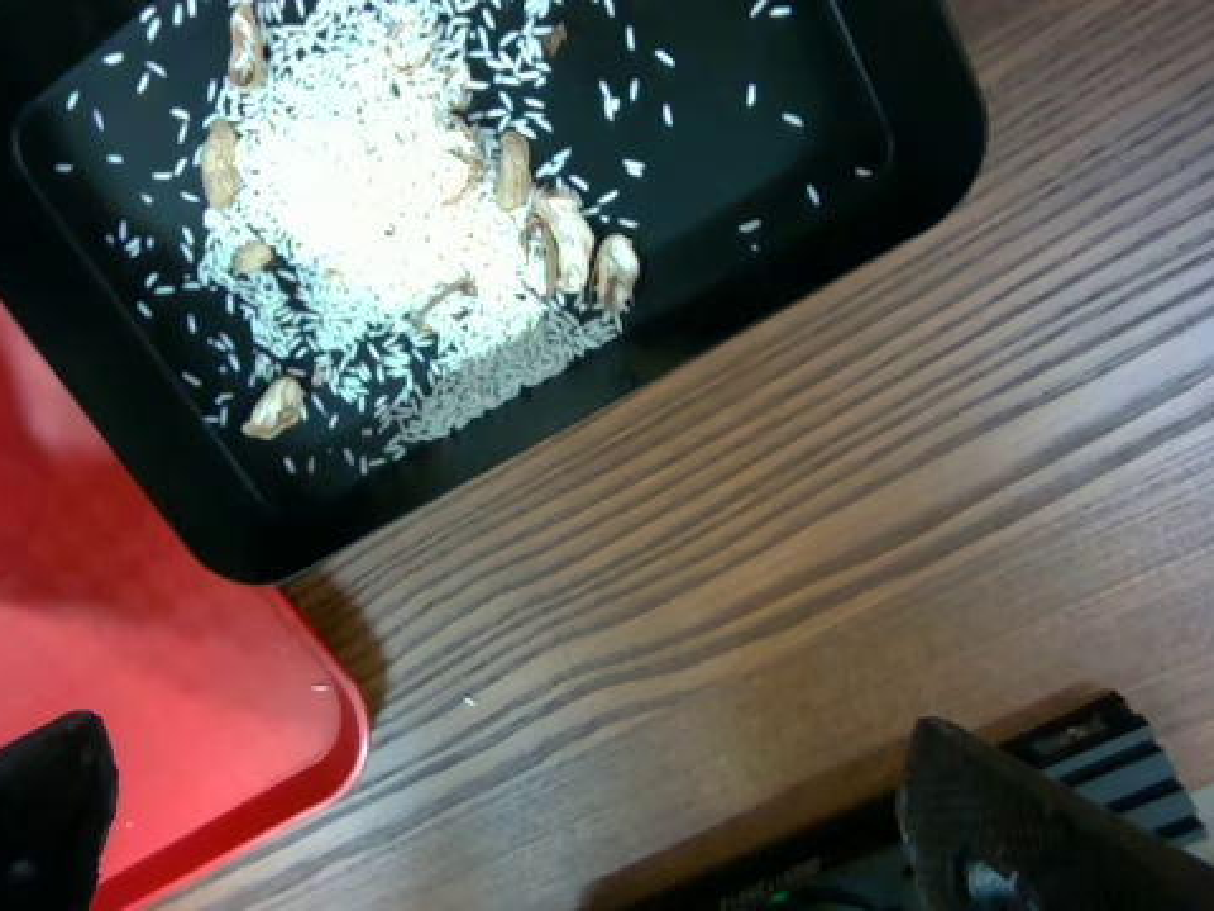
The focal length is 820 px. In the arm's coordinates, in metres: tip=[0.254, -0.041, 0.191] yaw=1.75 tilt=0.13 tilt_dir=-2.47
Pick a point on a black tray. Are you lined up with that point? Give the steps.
Black tray: at (858, 64)
Going straight down, the gripper lands at: (543, 375)
Error right in the picture ≈ 0.093 m
Error up in the picture ≈ 0.098 m
Picture right, in the arm's axes = (cos(yaw), sin(yaw)) = (cos(1.75), sin(1.75)) = (-0.178, 0.984)
Picture up, in the arm's axes = (-sin(yaw), cos(yaw)) = (-0.984, -0.178)
Move = error right × picture right + error up × picture up = 0.093 × (-0.178, 0.984) + 0.098 × (-0.984, -0.178) = (-0.113, 0.074) m
New position = tip + move = (0.254, -0.041) + (-0.113, 0.074) = (0.141, 0.033) m
Length of the move = √((-0.113)² + 0.074²) = 0.135 m
Lined up (within 0.02 m)? 0.135 ≥ 0.02, so no
